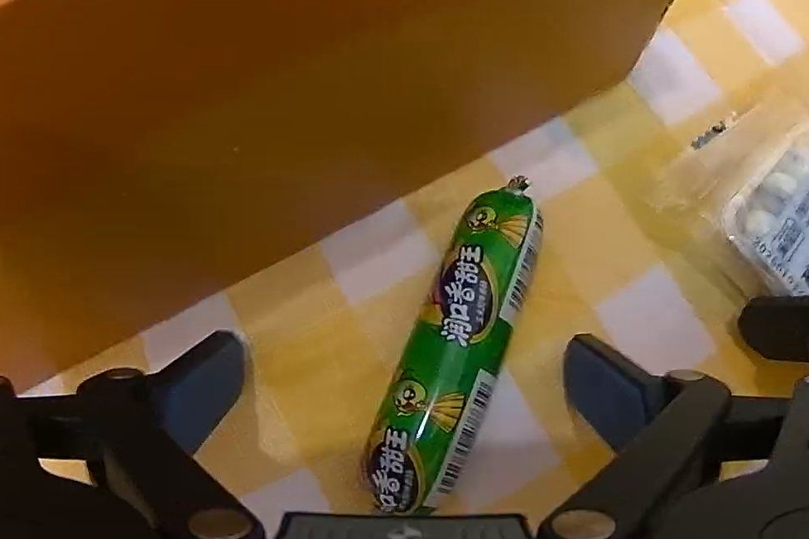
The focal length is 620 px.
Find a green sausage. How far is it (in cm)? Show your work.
Location: (459, 350)
Endpoints: (412, 329), (502, 363)
Span in pixels = √((502 - 412)² + (363 - 329)²) = 96 px
Actual span ≈ 2.3 cm
Distance = focal length · actual span / span in pixels = 620 · 2.3 / 96 = 14.9 cm
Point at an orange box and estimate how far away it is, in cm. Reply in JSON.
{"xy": [319, 44], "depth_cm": 9.6}
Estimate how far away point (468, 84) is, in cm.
13.4
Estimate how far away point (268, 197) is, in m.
0.13
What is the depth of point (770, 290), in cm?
14.4
